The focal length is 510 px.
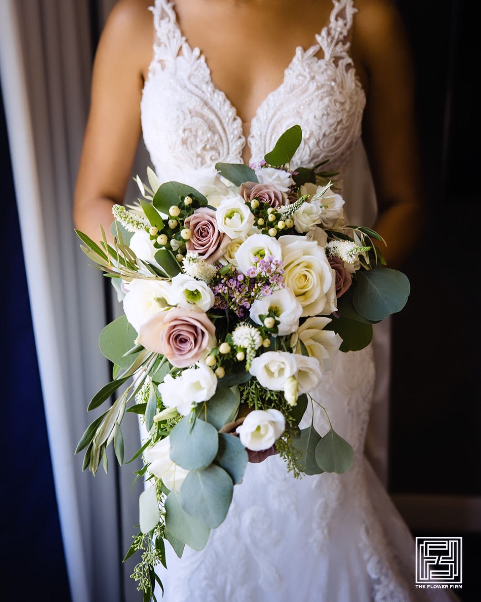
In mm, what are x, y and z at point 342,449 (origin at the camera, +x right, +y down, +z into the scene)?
(168, 245, 839)

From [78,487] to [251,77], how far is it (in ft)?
4.03

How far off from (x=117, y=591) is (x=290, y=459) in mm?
1209

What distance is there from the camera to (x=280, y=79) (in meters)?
1.28

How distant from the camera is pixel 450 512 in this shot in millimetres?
2377

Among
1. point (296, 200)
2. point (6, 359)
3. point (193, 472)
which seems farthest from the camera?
point (6, 359)

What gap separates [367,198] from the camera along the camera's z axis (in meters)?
1.64

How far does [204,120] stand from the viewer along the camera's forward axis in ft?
4.04

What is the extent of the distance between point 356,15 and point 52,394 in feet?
4.05

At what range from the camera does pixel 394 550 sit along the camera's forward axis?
1.51 meters

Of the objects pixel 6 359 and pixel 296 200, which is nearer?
pixel 296 200

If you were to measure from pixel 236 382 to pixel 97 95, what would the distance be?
952mm

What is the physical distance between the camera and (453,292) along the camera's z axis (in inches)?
88.2

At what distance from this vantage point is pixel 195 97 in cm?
123

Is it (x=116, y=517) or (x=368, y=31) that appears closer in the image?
(x=368, y=31)

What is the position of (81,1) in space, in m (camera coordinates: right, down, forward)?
(-0.44, -0.84, 1.42)

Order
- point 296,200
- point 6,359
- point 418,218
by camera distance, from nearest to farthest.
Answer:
point 296,200 → point 6,359 → point 418,218

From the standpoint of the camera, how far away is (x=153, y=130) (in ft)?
4.16

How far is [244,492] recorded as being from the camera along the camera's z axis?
1.18 metres

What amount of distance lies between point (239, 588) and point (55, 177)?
44.3 inches

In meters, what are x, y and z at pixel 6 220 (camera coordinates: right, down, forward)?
(-0.54, -0.18, 1.17)

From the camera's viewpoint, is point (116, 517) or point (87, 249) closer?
point (87, 249)

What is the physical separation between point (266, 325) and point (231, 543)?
70 centimetres
